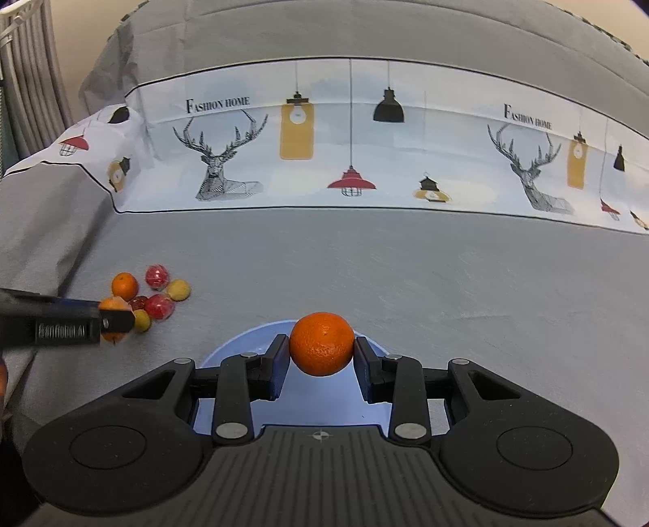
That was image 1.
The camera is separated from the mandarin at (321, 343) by 13 cm.
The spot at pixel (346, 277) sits 36 cm from the camera.
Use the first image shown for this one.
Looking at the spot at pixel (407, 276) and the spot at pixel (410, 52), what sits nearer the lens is the spot at pixel (407, 276).
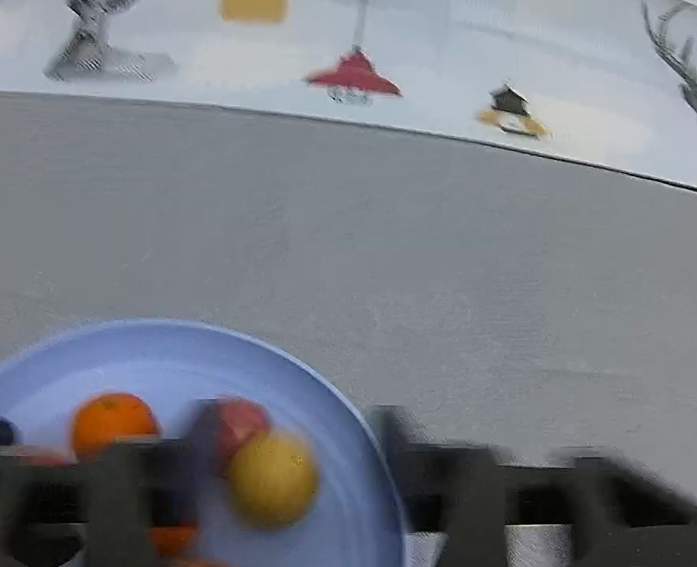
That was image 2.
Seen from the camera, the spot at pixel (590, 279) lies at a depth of 34 cm.
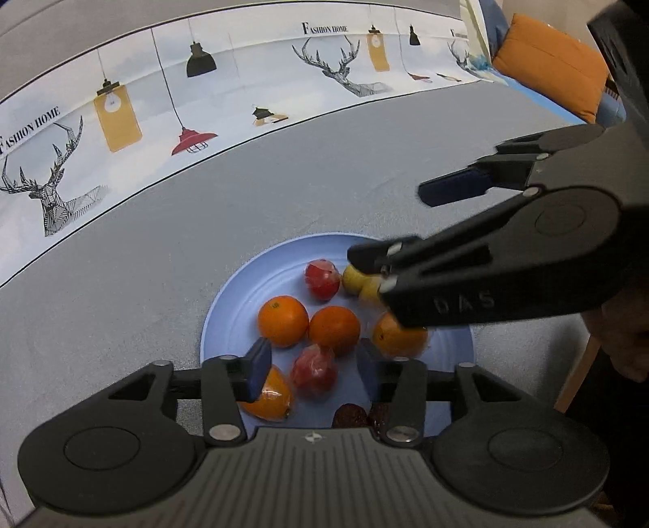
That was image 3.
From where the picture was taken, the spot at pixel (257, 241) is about 28 cm away.
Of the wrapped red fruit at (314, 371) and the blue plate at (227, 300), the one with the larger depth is the blue plate.
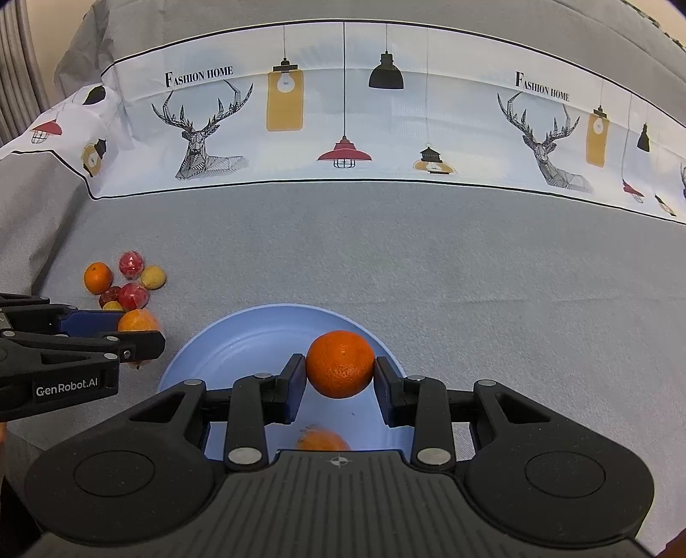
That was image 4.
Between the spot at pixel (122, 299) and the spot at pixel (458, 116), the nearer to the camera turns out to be the spot at pixel (122, 299).
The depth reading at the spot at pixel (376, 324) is 28 cm.
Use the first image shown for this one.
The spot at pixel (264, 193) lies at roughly 49 cm from the camera.
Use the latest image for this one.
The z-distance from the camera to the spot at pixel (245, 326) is 26 cm.
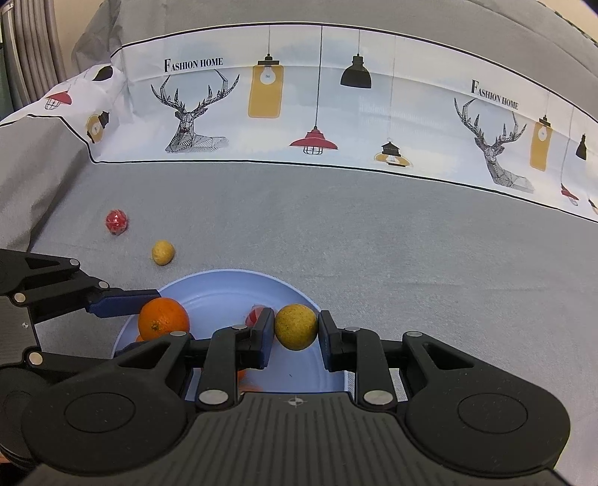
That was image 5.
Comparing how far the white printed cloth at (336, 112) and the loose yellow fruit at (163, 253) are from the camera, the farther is the white printed cloth.
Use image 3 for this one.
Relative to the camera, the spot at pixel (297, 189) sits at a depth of 33 cm.
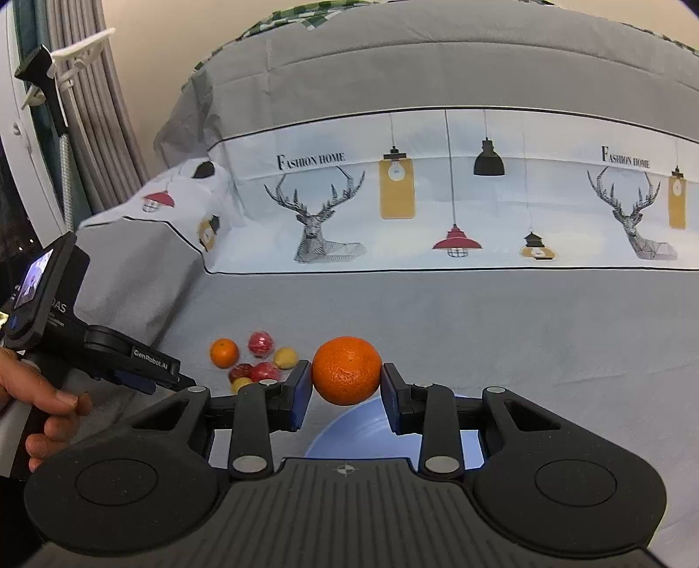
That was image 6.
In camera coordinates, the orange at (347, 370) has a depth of 13 cm.
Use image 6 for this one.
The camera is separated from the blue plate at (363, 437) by 28 cm.
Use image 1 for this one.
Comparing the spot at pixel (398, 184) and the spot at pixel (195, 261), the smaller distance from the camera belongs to the spot at pixel (195, 261).
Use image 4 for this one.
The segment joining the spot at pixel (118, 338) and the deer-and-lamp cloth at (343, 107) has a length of 46 cm.
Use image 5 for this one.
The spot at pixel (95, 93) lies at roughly 39 cm from the camera.
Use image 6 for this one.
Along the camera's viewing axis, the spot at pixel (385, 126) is 51 cm out.
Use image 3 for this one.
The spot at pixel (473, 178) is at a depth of 14 cm.
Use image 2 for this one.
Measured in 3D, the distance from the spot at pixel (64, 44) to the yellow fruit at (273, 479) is 46 cm.
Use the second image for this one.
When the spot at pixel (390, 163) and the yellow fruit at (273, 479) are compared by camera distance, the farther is the spot at pixel (390, 163).
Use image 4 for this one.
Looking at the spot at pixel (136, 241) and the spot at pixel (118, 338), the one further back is the spot at pixel (136, 241).
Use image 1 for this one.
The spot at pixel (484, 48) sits 39 cm from the camera.
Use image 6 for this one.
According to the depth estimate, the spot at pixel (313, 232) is 58 cm from the camera.
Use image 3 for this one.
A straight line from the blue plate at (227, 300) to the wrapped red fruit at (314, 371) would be 9 cm long.
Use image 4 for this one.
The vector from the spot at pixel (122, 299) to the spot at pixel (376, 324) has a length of 26 cm.
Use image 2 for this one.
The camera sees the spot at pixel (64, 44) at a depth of 47 cm.
